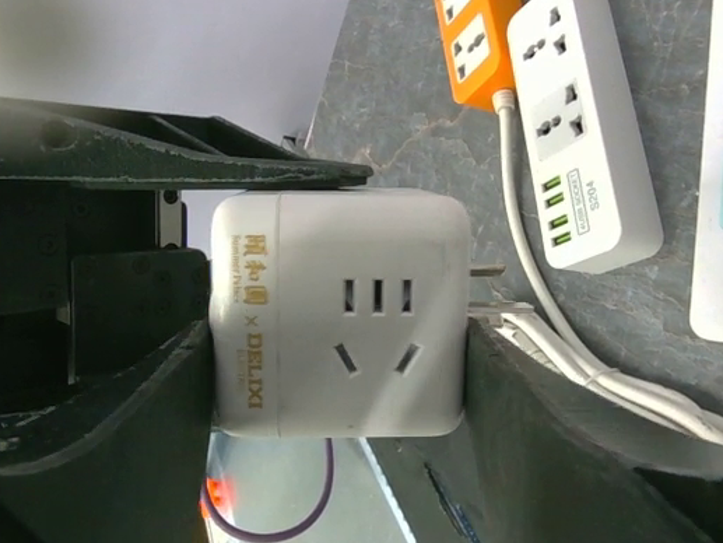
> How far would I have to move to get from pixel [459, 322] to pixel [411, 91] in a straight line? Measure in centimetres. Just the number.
40.9
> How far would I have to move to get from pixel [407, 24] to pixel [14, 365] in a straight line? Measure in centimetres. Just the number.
44.5
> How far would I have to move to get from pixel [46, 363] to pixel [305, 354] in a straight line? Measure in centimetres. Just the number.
10.5
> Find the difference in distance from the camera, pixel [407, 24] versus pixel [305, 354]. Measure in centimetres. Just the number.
39.1
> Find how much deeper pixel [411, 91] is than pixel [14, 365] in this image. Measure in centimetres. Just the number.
32.7
